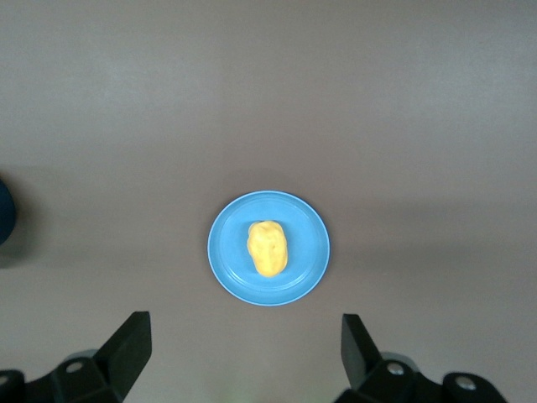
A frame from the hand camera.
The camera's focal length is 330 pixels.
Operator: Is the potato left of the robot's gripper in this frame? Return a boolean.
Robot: False
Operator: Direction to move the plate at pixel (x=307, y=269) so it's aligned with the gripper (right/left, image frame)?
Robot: Left.
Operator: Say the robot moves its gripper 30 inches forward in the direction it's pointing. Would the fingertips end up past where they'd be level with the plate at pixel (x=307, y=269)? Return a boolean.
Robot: True
